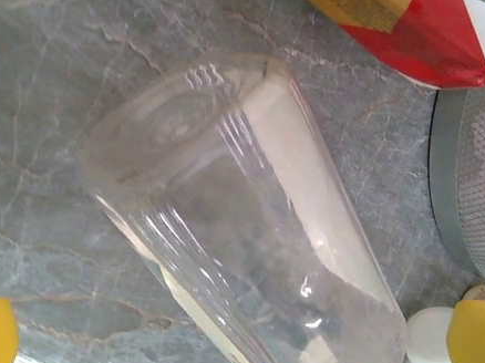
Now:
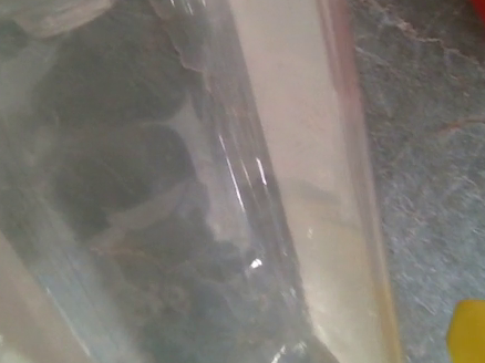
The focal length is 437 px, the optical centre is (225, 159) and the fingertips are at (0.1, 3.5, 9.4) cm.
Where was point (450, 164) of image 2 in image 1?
[373, 135]
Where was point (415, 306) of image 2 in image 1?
[377, 230]
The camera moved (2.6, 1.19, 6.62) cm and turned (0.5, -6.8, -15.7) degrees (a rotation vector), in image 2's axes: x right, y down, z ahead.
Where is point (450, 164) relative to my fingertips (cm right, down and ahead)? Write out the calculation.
In image 1: (373, 135)
Lens distortion: small
Corrected for the turn = (373, 135) rotated by (-0.5, 6.8, 15.7) degrees = (433, 188)
Shift in y = 188 - 164 = 24 px
Pixels from centre = 188 - 159 = 29 px
Depth = (focal length × move down - pixels from centre × move ahead) / shift = (437 × 1.19 - 29 × 6.62) / 24 = (520.03 - 191.98) / 24 = 328.05 / 24 = 13.7 cm
Right of the camera = (x - centre x) × depth / focal length = (450 - 225) × 13.7 / 437 = 7.1 cm
Down from the camera = (y - centre y) × depth / focal length = (164 - 159) × 13.7 / 437 = 0.2 cm
From the fingertips = (right, down, depth) - fingertips = (7.1, 0.2, 13.7) - (0.1, 3.5, 9.4) = (7.0, -3.3, 4.3) cm
If I closed now, would that point be between the fingertips? no
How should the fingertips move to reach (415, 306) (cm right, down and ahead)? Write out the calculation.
In image 1: (377, 230)
Lens distortion: small
Corrected for the turn = (377, 230) rotated by (-0.5, 6.8, 15.7) degrees = (410, 285)
Shift in y = 285 - 306 = -21 px
Pixels from centre = 285 - 159 = 126 px
Depth = (focal length × move down - pixels from centre × move ahead) / shift = (437 × 1.19 - 126 × 6.62) / (-21) = (520.03 - 834.12) / (-21) = -314.09 / (-21) = 15.0 cm
Right of the camera = (x - centre x) × depth / focal length = (415 - 225) × 15.0 / 437 = 6.5 cm
Down from the camera = (y - centre y) × depth / focal length = (306 - 159) × 15.0 / 437 = 5.0 cm
From the fingertips = (right, down, depth) - fingertips = (6.5, 5.0, 15.0) - (0.1, 3.5, 9.4) = (6.4, 1.5, 5.6) cm
If I closed now, would that point be between the fingertips? no
